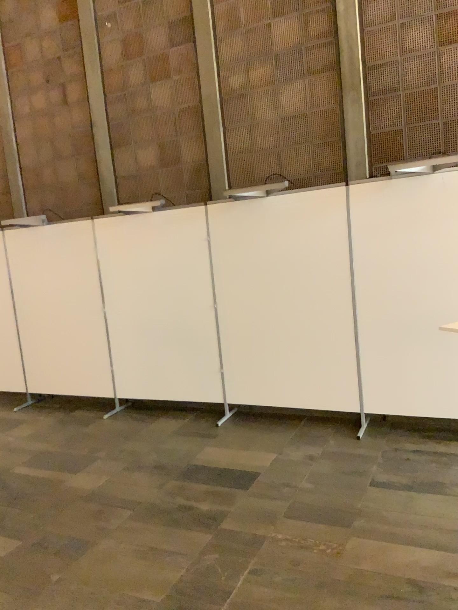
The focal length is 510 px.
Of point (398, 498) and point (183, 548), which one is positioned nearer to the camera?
point (183, 548)

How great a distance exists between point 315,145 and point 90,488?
3.11 metres

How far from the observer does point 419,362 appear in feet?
12.6

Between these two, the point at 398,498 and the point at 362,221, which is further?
the point at 362,221

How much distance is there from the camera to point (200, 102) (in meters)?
4.51

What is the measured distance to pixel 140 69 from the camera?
4.74m

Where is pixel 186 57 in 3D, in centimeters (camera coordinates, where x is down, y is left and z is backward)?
(-214, 37, -452)

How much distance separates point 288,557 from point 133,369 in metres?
2.80

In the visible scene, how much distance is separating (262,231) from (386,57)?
5.25 ft

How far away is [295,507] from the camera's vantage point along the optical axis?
3.00 metres

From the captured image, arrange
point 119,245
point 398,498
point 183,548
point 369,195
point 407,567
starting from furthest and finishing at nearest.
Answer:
1. point 119,245
2. point 369,195
3. point 398,498
4. point 183,548
5. point 407,567

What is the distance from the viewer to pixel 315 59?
4055 millimetres

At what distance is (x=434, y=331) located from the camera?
3756mm

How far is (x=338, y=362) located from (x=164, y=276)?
5.71 ft

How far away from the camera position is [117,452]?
404 cm

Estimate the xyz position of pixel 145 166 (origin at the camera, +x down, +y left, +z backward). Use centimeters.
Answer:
(-126, 79, -488)

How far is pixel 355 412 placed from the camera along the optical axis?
4.19m

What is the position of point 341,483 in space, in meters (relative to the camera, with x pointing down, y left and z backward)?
(1.18, -0.72, -3.24)

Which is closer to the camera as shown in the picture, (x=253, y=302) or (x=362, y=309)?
(x=362, y=309)

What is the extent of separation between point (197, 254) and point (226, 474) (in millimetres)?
1900

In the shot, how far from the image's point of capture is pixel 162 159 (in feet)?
15.7

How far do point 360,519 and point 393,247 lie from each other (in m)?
1.93

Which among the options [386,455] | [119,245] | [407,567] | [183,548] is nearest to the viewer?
[407,567]
